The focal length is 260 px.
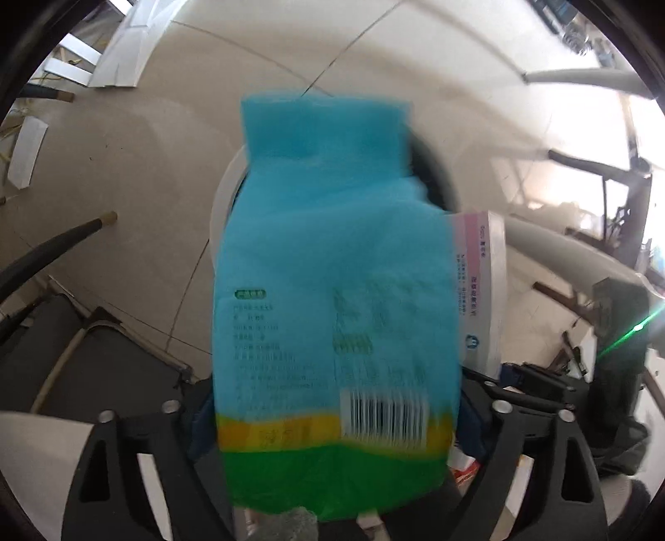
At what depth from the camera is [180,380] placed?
0.50 meters

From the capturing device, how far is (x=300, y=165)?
0.301 ft

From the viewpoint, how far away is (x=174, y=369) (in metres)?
0.50

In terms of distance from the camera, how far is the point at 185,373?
0.52 m

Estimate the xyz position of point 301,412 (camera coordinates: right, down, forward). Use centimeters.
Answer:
(-1.0, 3.9, 7.0)

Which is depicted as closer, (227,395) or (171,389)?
(227,395)

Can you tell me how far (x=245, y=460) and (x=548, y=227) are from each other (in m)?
1.06

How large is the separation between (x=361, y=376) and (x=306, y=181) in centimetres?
7.0

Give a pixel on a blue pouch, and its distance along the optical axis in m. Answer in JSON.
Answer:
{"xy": [333, 266], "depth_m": 0.078}

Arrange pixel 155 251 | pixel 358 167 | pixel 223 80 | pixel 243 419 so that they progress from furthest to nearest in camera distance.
1. pixel 155 251
2. pixel 223 80
3. pixel 358 167
4. pixel 243 419

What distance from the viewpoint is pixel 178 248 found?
0.44m

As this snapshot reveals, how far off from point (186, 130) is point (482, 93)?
2.218ft

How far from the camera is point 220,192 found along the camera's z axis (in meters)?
0.18

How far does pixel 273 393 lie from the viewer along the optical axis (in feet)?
0.23

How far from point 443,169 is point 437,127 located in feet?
1.18

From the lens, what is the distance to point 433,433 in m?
0.07

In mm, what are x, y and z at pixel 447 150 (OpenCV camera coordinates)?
(257, -300, 479)

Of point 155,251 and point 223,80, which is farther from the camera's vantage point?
point 155,251
